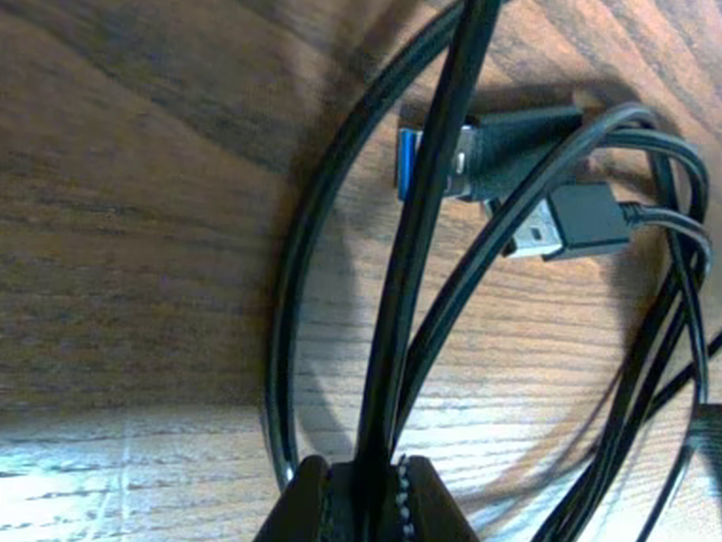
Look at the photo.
The distance from the camera to the point at <156, 402> is 0.090 metres.
The estimated distance from the flat metal-tipped plug at <563, 226> to the point at <52, 262> is 0.093 metres.
The extra depth of the point at <141, 535> over the point at <52, 262> is 0.024 metres.
Comparing the flat metal-tipped plug at <563, 226> and the point at <391, 97>, the smaller distance from the camera belongs to the point at <391, 97>.
Measured from the camera, the point at <558, 378> sits behind the point at <14, 65> by 0.101 metres.
Relative to the camera, the point at <0, 143> sits at a depth of 0.066 metres.
